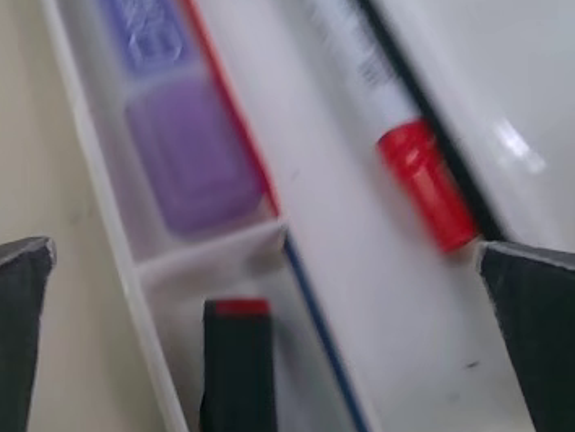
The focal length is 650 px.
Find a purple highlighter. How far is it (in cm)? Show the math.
Location: (202, 174)
Edges: (168, 84), (222, 225)
Size in pixels = √((222 - 168)² + (225 - 84)²) = 151 px
True size ≈ 3.9 cm
Distance from the camera = focal length × true size / size in pixels = 650 × 3.9 / 151 = 16.8 cm
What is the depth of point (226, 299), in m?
0.14
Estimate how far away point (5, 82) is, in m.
0.18
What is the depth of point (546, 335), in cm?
8.4
